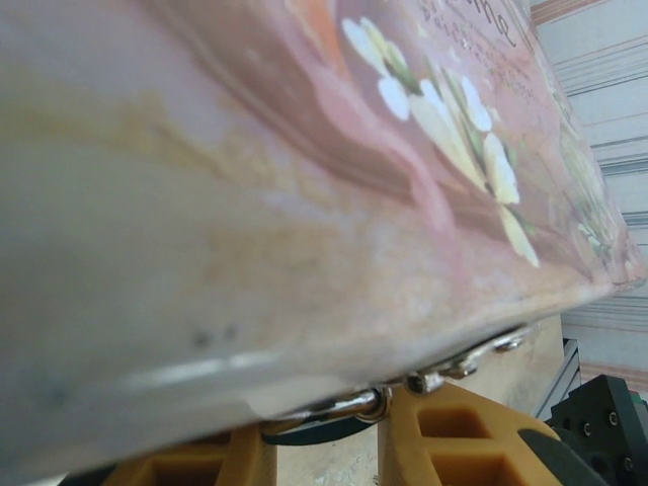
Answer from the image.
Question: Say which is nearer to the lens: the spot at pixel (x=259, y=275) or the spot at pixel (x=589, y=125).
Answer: the spot at pixel (x=259, y=275)

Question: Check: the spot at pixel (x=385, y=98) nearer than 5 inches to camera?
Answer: yes

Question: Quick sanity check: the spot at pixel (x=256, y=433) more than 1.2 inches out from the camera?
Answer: yes

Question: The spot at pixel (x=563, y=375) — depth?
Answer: 21.0 inches

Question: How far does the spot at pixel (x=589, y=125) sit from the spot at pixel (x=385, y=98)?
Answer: 22.9 inches

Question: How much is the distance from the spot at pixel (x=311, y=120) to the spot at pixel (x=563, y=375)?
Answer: 24.0 inches

